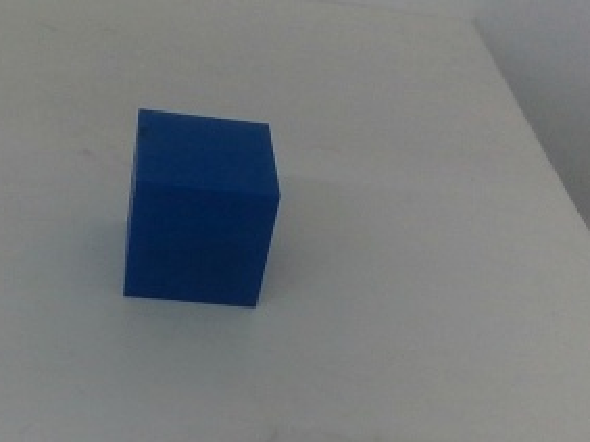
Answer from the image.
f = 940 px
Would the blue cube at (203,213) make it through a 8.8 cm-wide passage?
yes

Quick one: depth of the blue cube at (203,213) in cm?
33.0 cm

